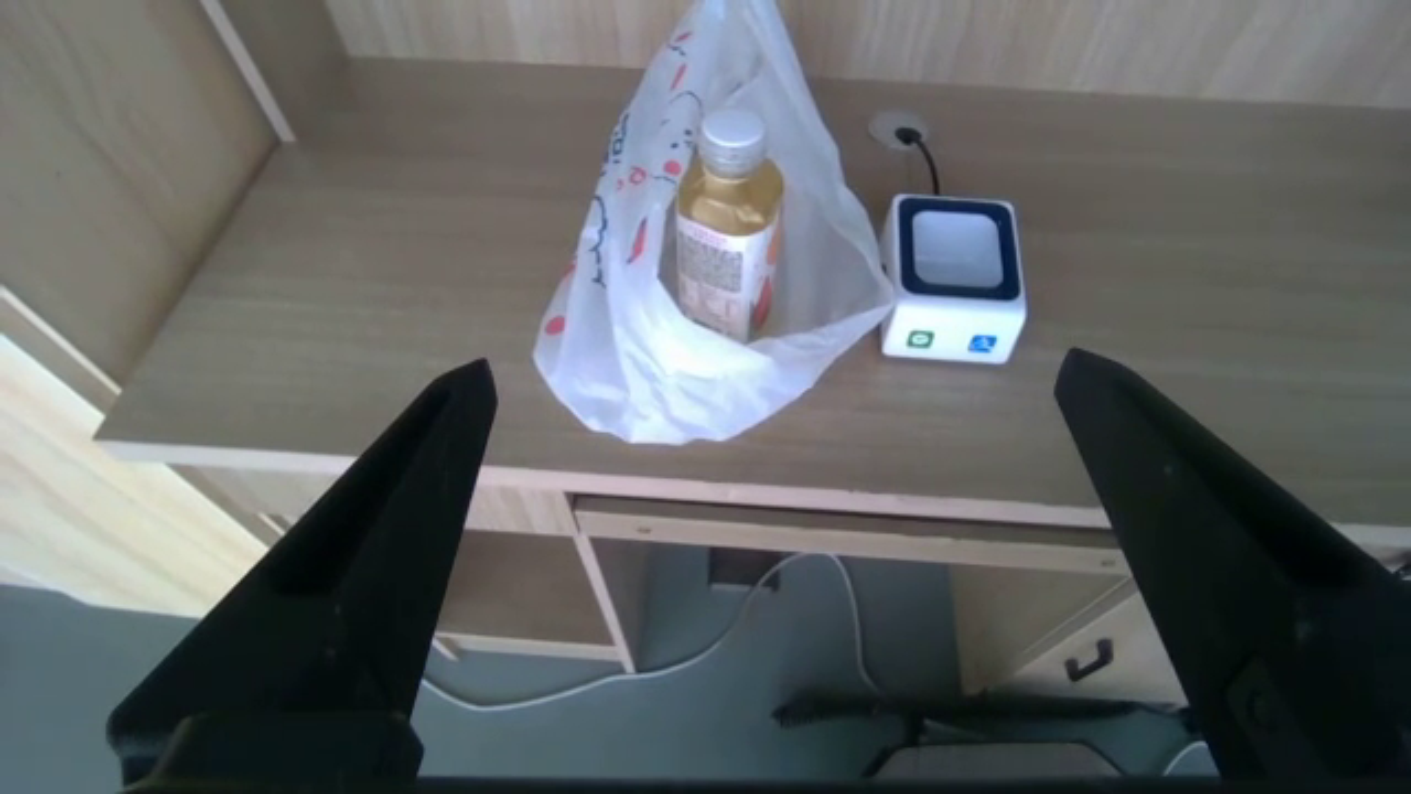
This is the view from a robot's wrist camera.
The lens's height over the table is 433 mm.
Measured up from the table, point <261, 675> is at 359 mm.
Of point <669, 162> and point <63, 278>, point <63, 278> is lower.
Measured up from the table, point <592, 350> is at 51 mm.
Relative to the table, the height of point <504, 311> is 0 mm.
